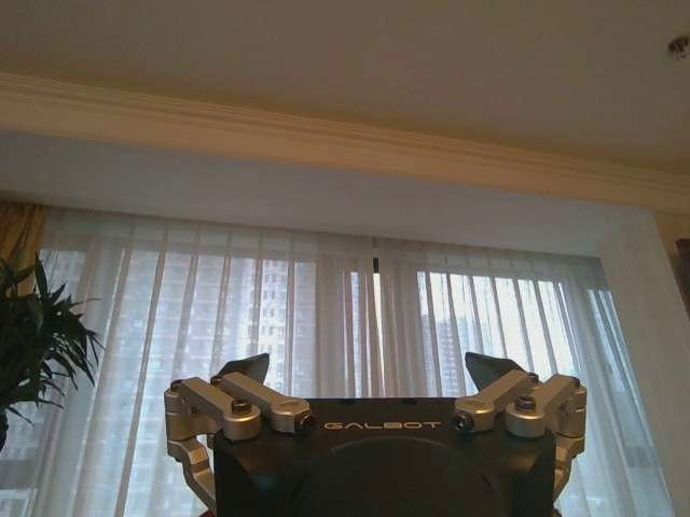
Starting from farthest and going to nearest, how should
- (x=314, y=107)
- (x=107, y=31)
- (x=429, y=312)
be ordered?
(x=429, y=312) > (x=314, y=107) > (x=107, y=31)

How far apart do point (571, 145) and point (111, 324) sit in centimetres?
253.8

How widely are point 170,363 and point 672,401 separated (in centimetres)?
252.8

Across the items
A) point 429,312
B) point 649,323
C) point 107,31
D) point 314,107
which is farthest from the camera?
point 429,312

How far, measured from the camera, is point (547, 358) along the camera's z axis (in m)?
2.725

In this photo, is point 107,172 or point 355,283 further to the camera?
point 355,283

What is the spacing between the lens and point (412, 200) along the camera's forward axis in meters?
2.154

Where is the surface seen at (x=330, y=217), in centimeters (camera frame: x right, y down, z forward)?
(-7.4, -24.7, 231.8)

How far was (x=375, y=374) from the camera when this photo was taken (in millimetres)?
2472

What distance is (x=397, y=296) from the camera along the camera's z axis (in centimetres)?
271.2

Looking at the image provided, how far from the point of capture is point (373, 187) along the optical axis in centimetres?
204.1

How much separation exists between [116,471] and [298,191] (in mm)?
1584

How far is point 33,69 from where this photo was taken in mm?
1637

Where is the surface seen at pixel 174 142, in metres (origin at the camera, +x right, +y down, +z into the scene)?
(-0.703, -0.496, 1.754)

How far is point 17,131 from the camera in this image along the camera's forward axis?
1.634 m

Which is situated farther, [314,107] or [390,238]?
[390,238]

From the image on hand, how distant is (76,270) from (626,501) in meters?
3.421

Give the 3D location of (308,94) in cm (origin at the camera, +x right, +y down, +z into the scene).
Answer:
(-14.7, -70.5, 177.5)

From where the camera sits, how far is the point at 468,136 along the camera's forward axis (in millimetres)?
2027

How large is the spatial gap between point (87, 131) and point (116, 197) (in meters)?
0.480

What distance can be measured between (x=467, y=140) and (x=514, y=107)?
0.881 ft

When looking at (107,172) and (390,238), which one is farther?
(390,238)

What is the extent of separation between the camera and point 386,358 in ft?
8.315
